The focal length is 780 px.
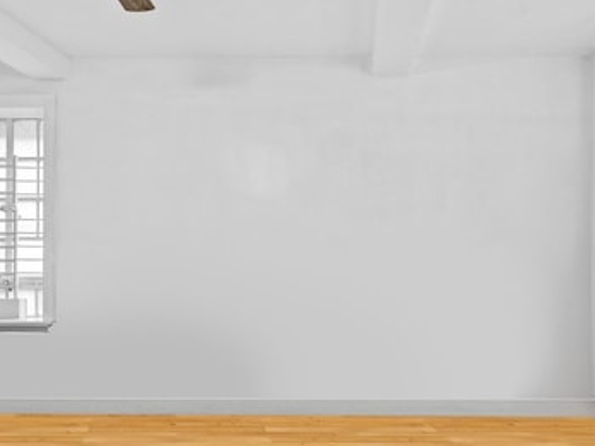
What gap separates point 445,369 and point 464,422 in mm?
408

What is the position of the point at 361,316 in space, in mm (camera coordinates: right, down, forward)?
(447, 653, 5386)

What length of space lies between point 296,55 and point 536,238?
2.07 metres

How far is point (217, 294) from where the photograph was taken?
17.9 feet

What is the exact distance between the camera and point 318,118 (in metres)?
5.46

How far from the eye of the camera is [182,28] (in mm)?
4816

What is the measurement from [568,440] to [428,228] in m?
1.67

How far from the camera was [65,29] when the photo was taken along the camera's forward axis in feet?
15.9

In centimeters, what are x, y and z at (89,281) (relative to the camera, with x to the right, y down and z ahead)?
(-143, 40, 548)

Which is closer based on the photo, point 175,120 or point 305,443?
point 305,443

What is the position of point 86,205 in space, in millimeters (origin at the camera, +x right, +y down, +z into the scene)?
(-1450, -115, 5482)

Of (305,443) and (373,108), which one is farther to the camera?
(373,108)

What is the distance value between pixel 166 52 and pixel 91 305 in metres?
1.81

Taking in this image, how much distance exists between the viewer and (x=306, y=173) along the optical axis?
5.45 m

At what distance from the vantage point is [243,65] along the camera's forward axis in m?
5.49

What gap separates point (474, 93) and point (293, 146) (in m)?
1.31

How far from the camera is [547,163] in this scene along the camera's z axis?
533 centimetres

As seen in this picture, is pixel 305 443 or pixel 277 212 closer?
pixel 305 443

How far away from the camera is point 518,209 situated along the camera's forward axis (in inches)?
210

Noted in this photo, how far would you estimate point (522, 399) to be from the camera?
5.28 metres

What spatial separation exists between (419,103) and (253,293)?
5.74 ft
